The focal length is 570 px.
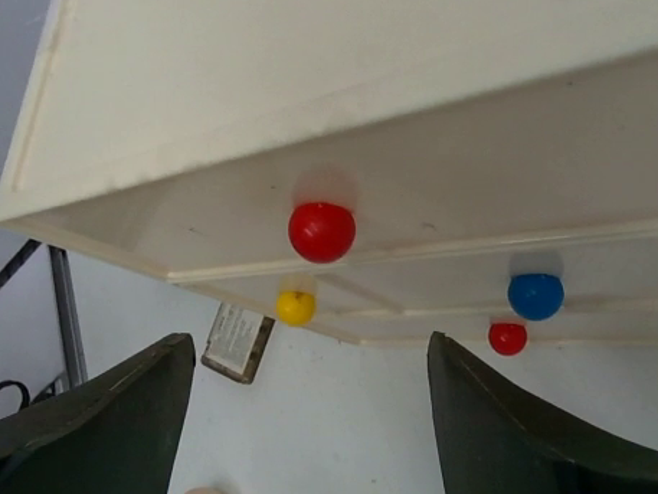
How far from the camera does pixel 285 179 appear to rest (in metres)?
0.140

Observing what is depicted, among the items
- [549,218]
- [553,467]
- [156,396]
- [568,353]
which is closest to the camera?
[553,467]

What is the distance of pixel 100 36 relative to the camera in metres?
0.192

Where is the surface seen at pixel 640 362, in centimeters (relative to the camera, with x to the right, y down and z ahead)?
(15.7, 5.8, 27.7)

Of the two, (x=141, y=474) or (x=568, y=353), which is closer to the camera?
(x=141, y=474)

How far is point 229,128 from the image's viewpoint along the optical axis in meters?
0.133

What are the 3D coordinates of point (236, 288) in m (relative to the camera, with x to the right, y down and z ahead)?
(-0.042, 0.019, 0.256)

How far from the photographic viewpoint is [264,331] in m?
0.423

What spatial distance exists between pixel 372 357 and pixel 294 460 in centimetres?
9.0

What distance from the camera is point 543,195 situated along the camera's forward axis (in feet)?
0.438

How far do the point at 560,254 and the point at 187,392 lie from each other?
0.116m

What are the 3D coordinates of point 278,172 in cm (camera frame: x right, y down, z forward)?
(-1.2, -1.8, 13.7)

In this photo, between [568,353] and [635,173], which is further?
[568,353]

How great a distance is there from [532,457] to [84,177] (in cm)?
14.6

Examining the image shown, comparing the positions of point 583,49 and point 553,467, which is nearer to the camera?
point 553,467

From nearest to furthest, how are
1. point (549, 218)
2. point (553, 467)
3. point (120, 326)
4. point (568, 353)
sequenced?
point (553, 467) < point (549, 218) < point (568, 353) < point (120, 326)

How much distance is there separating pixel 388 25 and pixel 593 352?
23.9cm

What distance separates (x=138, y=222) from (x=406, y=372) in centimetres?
21.8

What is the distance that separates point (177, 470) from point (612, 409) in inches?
12.76

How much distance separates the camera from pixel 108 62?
7.16 inches

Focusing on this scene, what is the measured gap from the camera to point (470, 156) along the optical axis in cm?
12.0

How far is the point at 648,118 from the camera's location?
3.92 inches

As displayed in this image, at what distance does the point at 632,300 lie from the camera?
0.688ft
